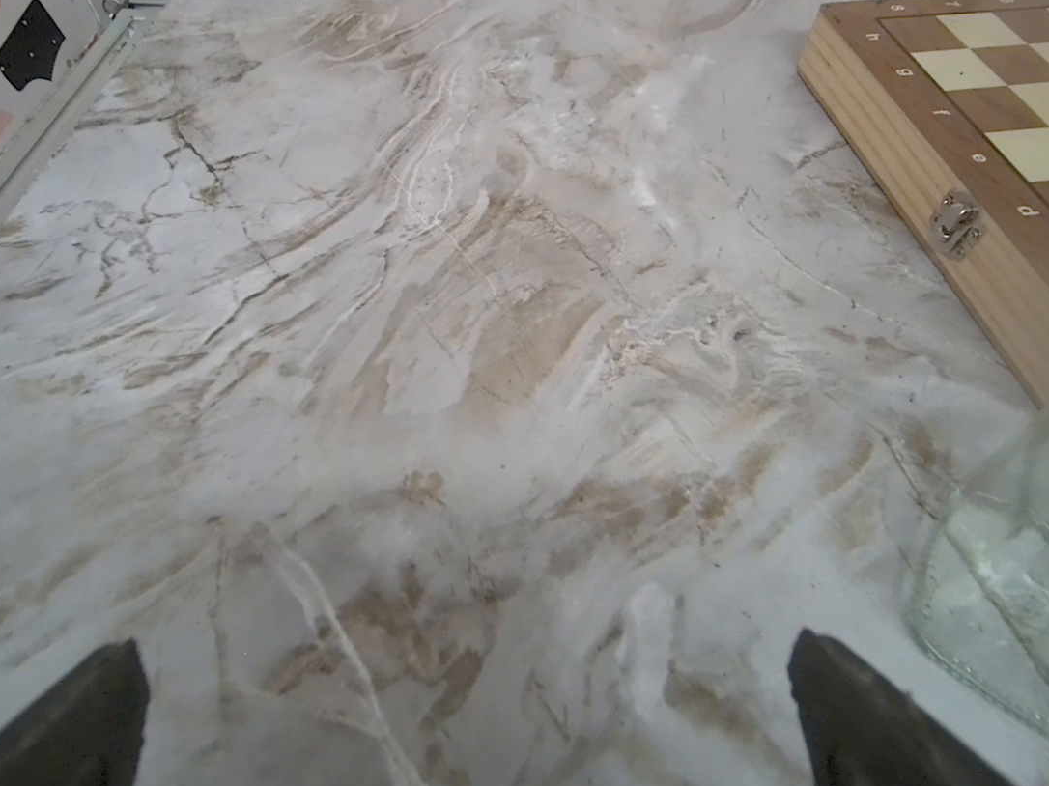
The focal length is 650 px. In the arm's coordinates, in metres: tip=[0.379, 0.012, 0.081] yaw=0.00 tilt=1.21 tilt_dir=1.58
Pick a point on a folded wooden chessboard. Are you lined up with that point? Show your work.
Folded wooden chessboard: at (1039, 125)
Going straight down, the gripper lands at: (476, 768)
Gap right in the image ≈ 0.208 m
Gap up in the image ≈ 0.177 m
Image right, in the arm's axes = (cos(yaw), sin(yaw)) = (cos(0.00), sin(0.00)) = (1.000, 0.000)
Image up, in the arm's axes = (-sin(yaw), cos(yaw)) = (0.000, 1.000)
Move = gap right × image right + gap up × image up = 0.208 × (1.000, 0.000) + 0.177 × (0.000, 1.000) = (0.208, 0.177) m
Target = tip + move = (0.379, 0.012) + (0.208, 0.177) = (0.587, 0.189) m
Length of the move = √(0.208² + 0.177²) = 0.273 m
Lined up (within 0.02 m)? 0.273 ≥ 0.02, so no
